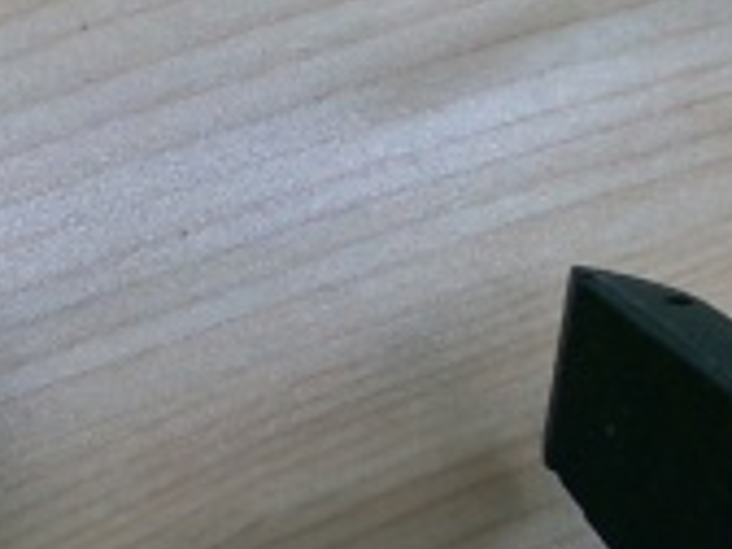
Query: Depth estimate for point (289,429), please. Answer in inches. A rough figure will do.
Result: Close to 4 in.
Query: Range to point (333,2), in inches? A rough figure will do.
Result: Depth: 5 in.
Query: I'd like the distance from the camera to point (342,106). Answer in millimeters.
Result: Around 128 mm.
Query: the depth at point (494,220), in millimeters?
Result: Point (494,220) sits about 129 mm away.
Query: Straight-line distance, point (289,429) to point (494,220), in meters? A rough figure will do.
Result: ~0.04 m
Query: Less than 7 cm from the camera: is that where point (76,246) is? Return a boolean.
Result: false
